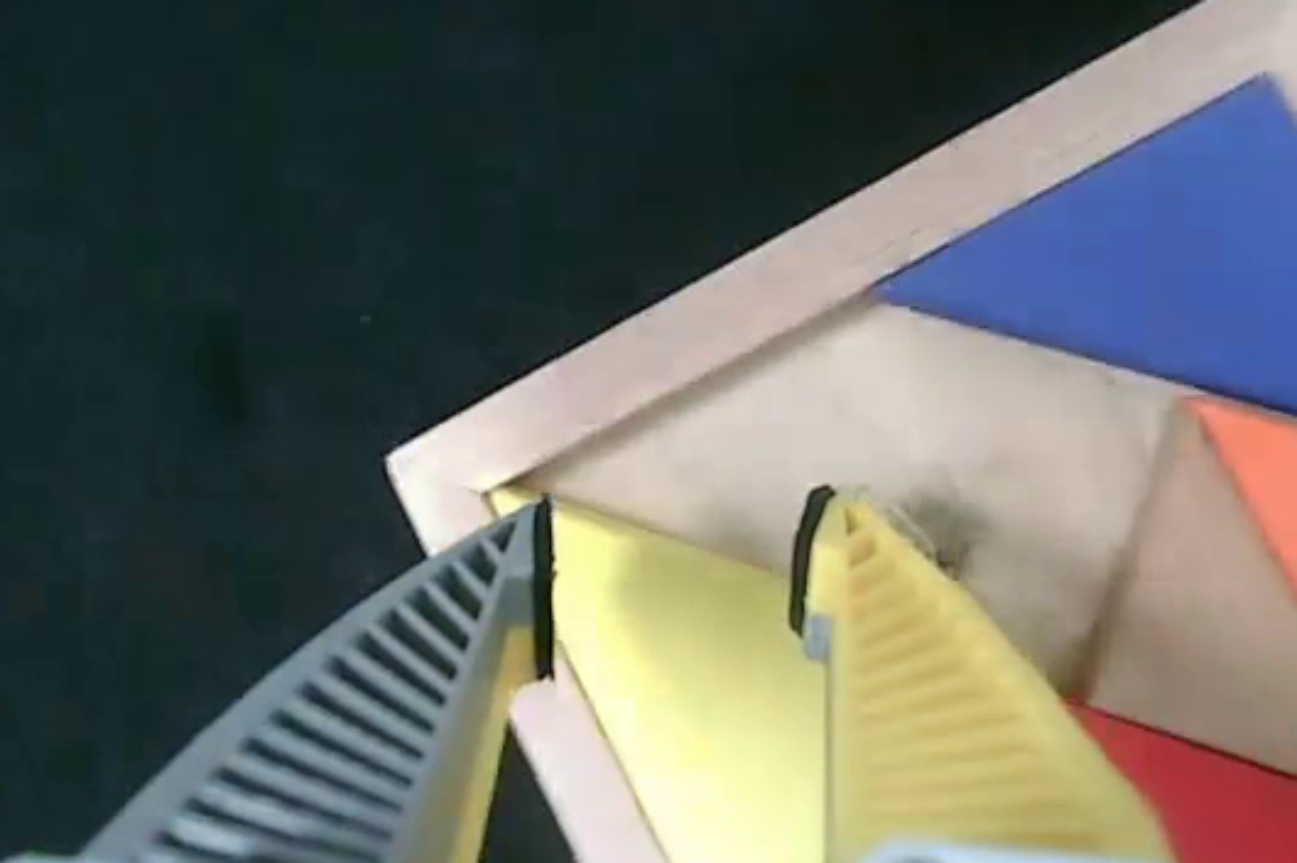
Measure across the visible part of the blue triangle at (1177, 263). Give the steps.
True size: about 3.3 cm
Opposite edges: (1147, 373), (1223, 97)
Apparent size = sqrt((1223 - 1147)^2 + (373 - 97)^2) = 286 px
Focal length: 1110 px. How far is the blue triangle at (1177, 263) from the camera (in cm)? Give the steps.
Depth = focal length * true size / apparent size = 1110 * 3.3 / 286 = 12.8 cm
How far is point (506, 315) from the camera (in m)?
0.145
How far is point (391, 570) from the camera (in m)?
0.148
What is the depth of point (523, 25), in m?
0.144
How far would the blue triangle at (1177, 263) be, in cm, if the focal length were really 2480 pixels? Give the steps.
Depth = focal length * true size / apparent size = 2480 * 3.3 / 286 = 28.6 cm
